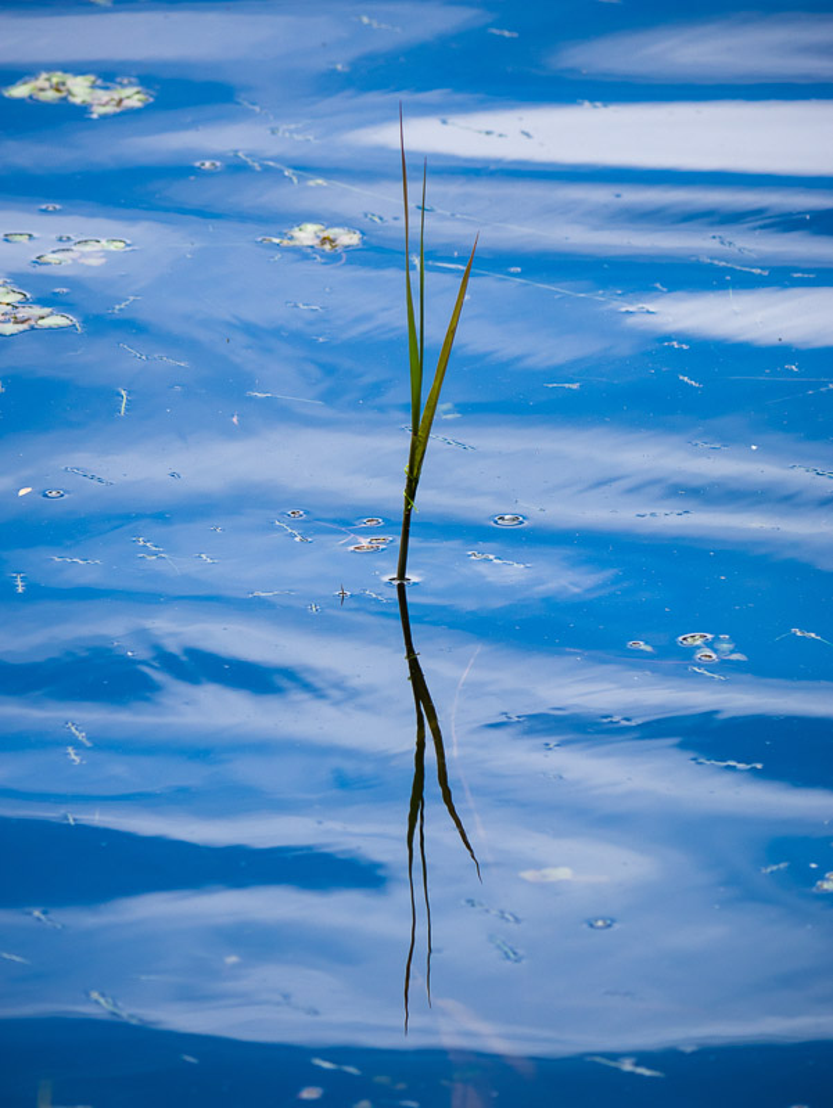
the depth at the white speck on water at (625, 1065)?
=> 1.25 meters or so.
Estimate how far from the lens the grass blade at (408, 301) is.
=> It's about 1.39 meters away.
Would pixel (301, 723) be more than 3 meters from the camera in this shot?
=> no
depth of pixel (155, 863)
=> Close to 1.39 meters.
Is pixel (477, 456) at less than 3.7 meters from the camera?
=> yes
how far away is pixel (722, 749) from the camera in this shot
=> Its depth is about 1.49 meters.
